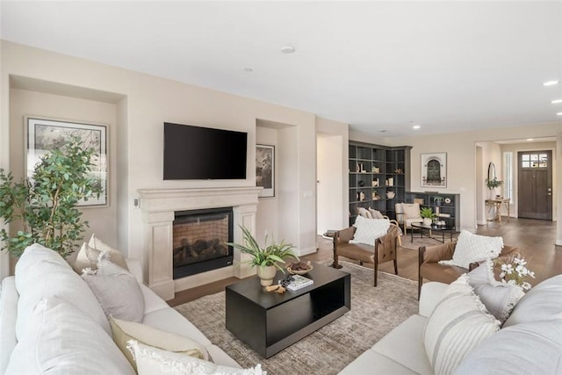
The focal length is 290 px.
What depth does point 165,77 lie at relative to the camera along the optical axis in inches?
137

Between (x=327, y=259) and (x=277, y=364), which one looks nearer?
(x=277, y=364)

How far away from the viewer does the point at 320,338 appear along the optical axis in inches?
100

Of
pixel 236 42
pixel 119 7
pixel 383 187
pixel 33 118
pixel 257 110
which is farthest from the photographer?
pixel 383 187

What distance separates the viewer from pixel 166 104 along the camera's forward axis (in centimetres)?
352

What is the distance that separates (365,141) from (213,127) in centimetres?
523

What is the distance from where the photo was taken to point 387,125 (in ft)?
21.5

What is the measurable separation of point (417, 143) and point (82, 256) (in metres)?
8.31

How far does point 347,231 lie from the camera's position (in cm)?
443

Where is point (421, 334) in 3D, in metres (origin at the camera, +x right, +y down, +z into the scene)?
(0.84, 0.88, 1.73)

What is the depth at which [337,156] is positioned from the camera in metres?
6.35

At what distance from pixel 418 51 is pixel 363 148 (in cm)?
493

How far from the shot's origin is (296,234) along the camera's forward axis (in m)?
5.29

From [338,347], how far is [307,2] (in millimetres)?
2684

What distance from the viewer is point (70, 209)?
8.95 feet

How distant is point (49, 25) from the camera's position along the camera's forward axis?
2.33 meters

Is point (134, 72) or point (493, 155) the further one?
point (493, 155)

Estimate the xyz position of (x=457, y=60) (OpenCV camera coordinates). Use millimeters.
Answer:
(1815, -1313, 2961)

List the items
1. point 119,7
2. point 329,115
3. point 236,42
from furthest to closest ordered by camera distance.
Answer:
point 329,115 > point 236,42 > point 119,7

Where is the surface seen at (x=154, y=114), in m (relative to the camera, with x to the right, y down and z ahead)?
(-1.51, -0.87, 3.44)

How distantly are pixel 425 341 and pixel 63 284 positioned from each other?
1.74 metres

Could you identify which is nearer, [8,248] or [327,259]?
[8,248]

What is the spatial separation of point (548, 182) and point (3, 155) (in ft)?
41.3
